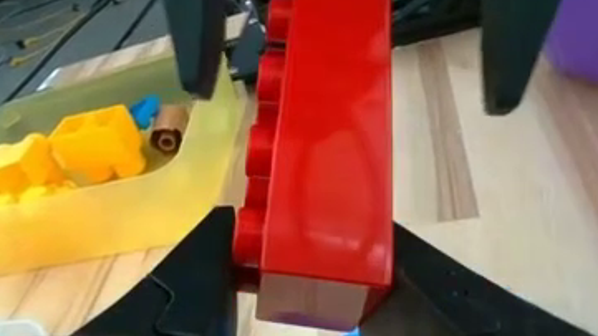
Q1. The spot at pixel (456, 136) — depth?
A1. 363mm

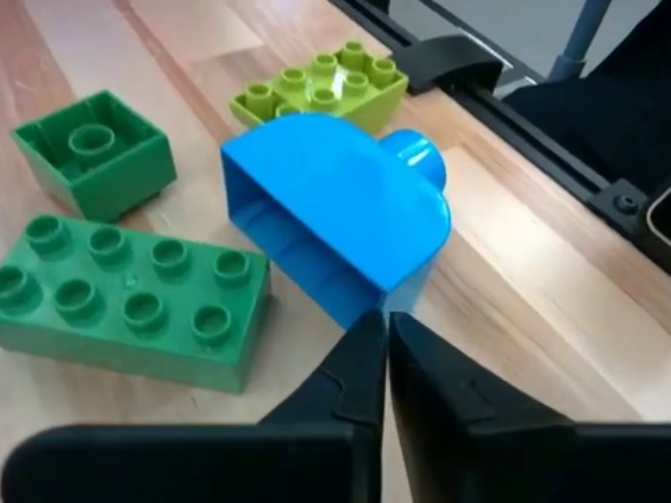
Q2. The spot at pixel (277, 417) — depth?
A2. 59mm

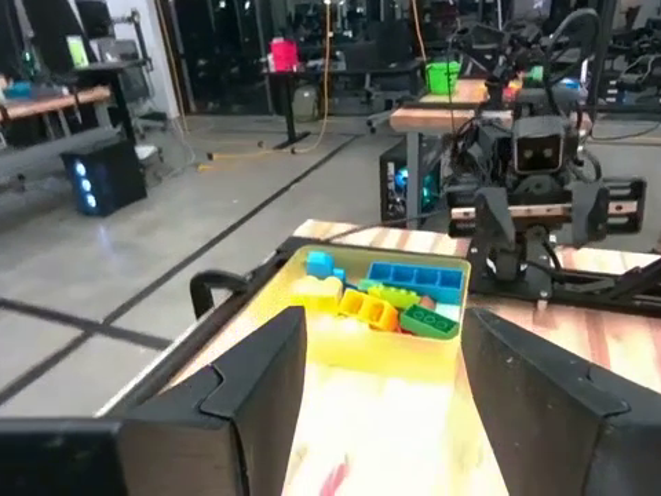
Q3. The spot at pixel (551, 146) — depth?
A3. 423mm

